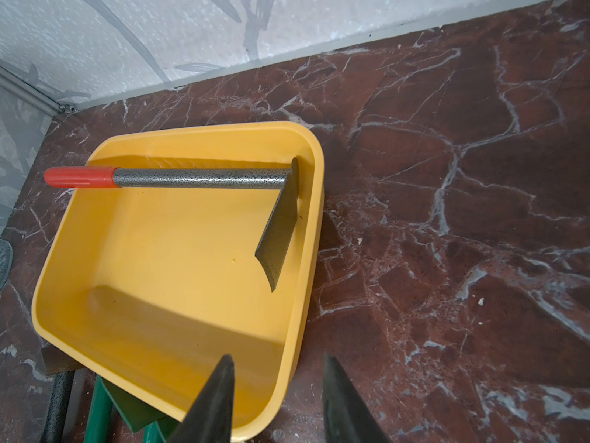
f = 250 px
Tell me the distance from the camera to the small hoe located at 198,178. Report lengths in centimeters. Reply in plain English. The depth of the small hoe located at 198,178 is 27.7 centimetres.
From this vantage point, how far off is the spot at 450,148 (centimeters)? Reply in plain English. Relative to the camera, the spot at 450,148 sits at a depth of 25.4 centimetres.
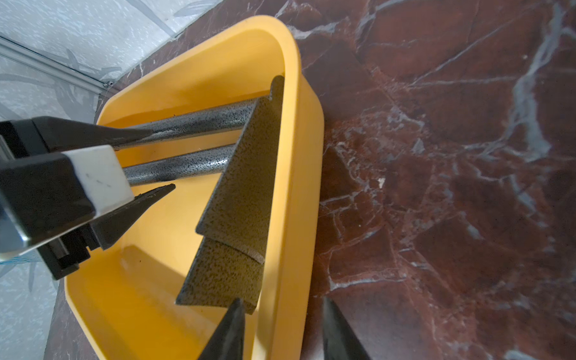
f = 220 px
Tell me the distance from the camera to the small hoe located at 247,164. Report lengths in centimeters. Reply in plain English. The depth of the small hoe located at 247,164 is 11.9 centimetres.
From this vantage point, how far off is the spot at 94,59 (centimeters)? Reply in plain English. Relative to the camera, the spot at 94,59 sits at a depth of 52.7 centimetres.
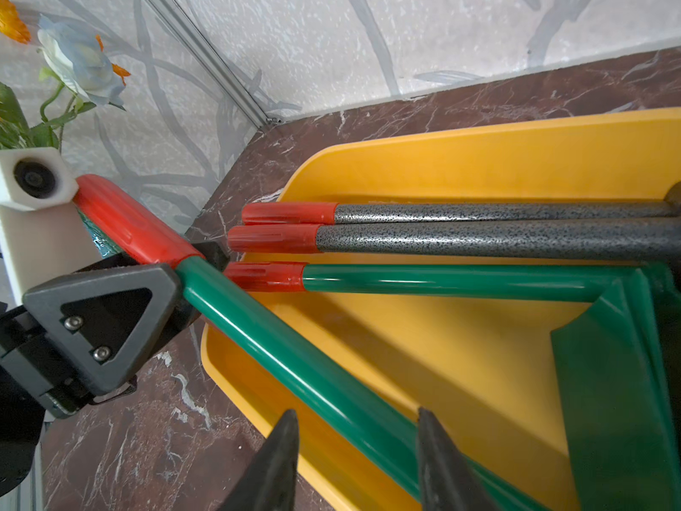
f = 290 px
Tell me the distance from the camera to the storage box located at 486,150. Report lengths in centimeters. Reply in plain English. The depth of the storage box located at 486,150 is 22.7 centimetres.
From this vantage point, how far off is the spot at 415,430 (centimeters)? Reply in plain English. Relative to the camera, the spot at 415,430 sits at a depth of 11.5 centimetres.
